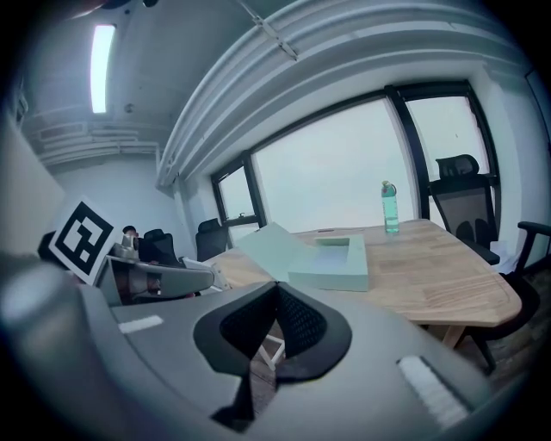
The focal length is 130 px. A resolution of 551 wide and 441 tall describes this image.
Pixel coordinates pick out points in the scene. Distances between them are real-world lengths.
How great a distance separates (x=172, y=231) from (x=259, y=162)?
2.179m

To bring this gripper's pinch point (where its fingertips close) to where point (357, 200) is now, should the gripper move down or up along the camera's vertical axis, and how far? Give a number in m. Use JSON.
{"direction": "up", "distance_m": 0.206}

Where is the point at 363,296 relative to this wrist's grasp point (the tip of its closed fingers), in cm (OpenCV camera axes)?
(22.5, 14.7, 15.5)

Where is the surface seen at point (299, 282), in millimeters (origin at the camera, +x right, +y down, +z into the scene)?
(70, 208, 390)

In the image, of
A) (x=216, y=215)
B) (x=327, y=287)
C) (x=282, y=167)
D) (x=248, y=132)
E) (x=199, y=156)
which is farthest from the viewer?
(x=216, y=215)

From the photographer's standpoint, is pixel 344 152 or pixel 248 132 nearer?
pixel 344 152

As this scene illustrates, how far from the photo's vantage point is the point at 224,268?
660 millimetres

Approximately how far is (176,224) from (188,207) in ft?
1.471

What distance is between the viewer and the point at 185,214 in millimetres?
2162

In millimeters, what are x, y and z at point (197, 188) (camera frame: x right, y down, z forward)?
(-1318, -489, 1909)

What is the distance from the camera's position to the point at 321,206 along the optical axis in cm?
123.1

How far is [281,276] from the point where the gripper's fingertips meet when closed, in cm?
37.8

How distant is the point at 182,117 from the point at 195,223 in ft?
6.192

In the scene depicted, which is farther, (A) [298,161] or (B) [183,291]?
(A) [298,161]

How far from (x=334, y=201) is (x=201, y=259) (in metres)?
1.645

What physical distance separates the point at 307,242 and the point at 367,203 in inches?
26.67

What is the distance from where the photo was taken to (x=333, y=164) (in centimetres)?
107.3

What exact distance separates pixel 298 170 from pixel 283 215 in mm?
545

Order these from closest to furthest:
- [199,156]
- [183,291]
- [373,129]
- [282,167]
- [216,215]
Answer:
[183,291] → [373,129] → [282,167] → [199,156] → [216,215]

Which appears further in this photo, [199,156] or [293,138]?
[199,156]

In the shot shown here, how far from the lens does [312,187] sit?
1.245 meters

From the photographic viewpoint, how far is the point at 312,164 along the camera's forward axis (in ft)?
3.904

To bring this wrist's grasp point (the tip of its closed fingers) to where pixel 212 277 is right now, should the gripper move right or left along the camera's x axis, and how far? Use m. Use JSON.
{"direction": "left", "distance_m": 0.076}

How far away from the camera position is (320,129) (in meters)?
1.052

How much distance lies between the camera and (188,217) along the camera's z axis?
2203 millimetres

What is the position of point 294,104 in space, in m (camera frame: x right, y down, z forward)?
(0.132, -0.910, 0.840)

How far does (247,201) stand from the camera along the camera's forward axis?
5.858ft
